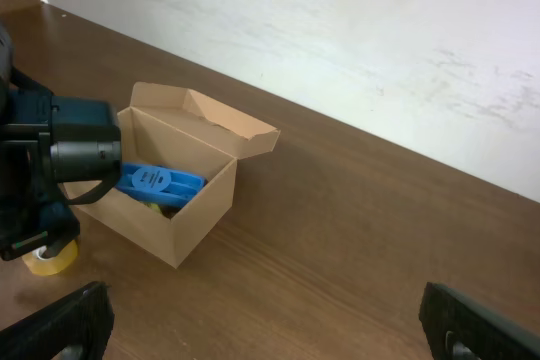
Measured from the fingertips, the yellow tape roll at (44, 266) is 398 millimeters away.
